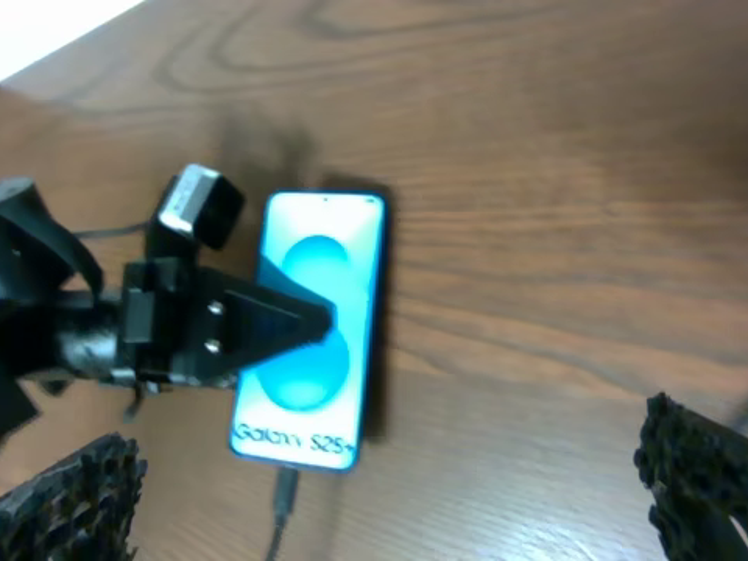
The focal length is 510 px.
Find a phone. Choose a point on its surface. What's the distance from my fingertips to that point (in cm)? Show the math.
Where the fingertips would meet: pixel (366, 463), depth ≈ 9.5 cm
Phone: pixel (301, 390), depth ≈ 29.8 cm
Ahead = object depth - fingertip depth = 29.8 - 9.5 = 20.3 cm
Right of the fingertips ≈ -3.9 cm
Down from the fingertips ≈ 3.1 cm
Straight-line distance = √(ahead² + right² + down²) = √(20.3² + (-3.9)² + 3.1²) = 20.9 cm
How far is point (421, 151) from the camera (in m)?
0.300
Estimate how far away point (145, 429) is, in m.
0.416
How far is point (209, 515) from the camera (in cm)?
35.4
